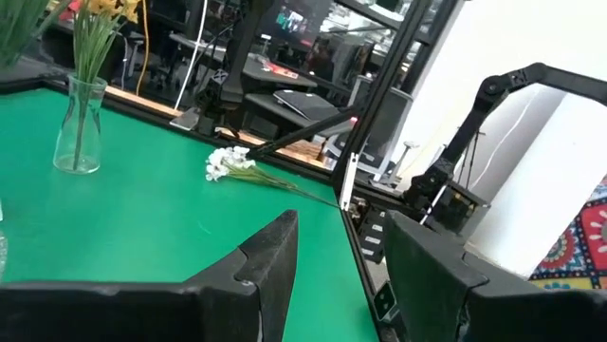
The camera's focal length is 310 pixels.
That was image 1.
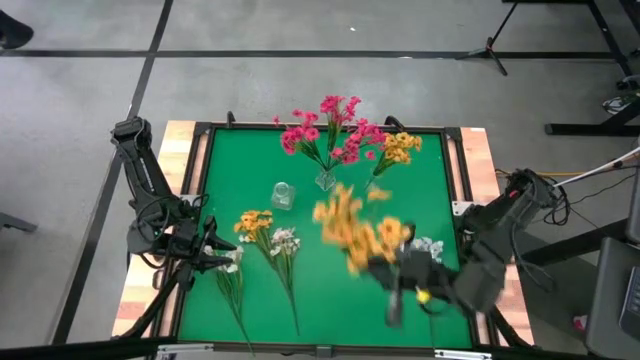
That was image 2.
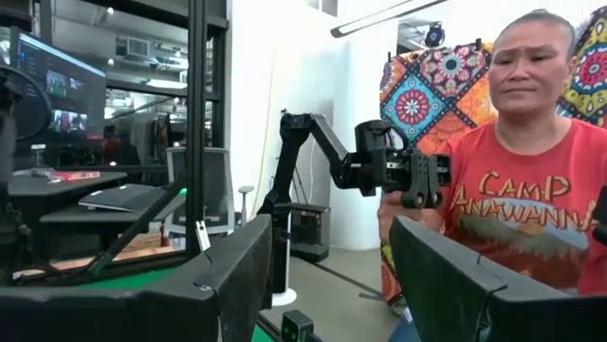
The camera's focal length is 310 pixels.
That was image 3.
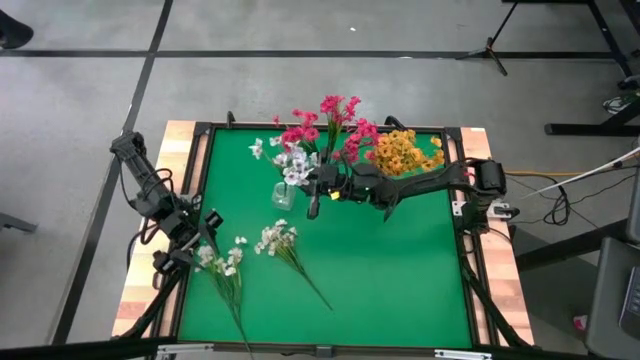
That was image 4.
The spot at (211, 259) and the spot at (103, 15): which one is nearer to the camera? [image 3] the spot at (211, 259)
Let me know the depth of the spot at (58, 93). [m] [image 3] 1.17 meters
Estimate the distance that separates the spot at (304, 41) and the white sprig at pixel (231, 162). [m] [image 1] 1.15 meters
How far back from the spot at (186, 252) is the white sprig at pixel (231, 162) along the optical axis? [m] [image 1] 0.23 meters
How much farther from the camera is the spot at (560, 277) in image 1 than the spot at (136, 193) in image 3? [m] 0.31 meters
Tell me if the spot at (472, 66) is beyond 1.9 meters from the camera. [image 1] yes
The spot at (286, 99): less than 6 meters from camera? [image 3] yes
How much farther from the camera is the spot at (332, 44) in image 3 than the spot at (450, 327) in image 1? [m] 3.49 meters
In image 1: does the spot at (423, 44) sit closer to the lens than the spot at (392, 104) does no
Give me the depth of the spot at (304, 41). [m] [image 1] 1.57 meters
